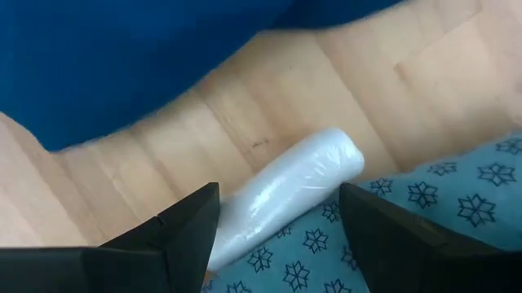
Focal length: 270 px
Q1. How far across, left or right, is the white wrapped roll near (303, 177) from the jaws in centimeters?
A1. 0.7 to the right

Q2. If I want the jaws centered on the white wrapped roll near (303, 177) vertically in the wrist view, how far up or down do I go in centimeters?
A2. 1.0 up

